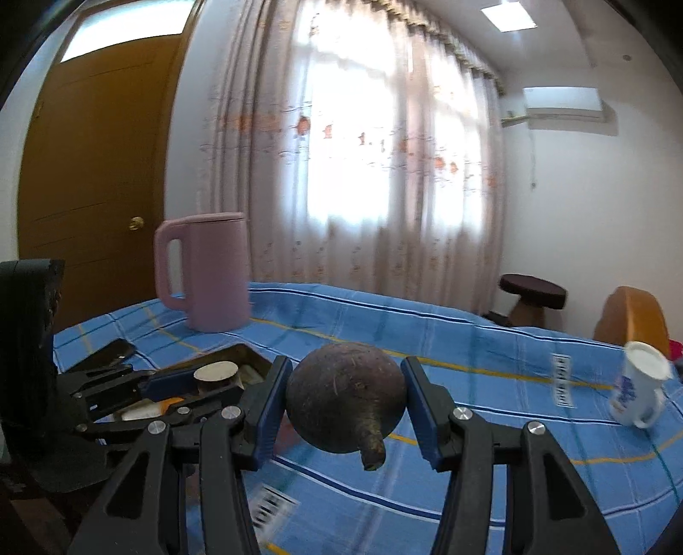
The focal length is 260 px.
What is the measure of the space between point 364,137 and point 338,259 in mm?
670

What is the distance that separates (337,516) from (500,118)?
2810 mm

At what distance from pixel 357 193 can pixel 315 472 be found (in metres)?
1.283

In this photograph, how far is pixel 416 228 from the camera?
1.509 meters

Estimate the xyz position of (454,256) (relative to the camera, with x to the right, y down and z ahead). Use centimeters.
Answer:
(84.6, -28.7, 187.1)

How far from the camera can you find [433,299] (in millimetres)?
1771

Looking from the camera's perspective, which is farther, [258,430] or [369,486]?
[369,486]

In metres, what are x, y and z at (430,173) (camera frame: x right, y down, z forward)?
(0.537, -0.753, 1.459)

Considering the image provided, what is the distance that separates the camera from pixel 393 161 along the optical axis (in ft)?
4.312

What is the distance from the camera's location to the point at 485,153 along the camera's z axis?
5.705 feet

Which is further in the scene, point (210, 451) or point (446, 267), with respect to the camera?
point (446, 267)

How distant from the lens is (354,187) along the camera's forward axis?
4.134 feet

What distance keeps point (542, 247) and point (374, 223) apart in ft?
5.600

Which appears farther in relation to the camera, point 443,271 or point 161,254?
point 443,271

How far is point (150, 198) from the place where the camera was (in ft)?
2.710

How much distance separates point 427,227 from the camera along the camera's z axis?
1569 millimetres

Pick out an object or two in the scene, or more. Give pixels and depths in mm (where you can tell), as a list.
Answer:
- orange chair [632,315]
- round dark purple fruit [346,396]: 87 mm
- blue checked cloth [470,354]: 356 mm
- dark stool [532,294]: 1568 mm
- tray [251,356]: 321 mm

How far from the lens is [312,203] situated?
114.1 centimetres
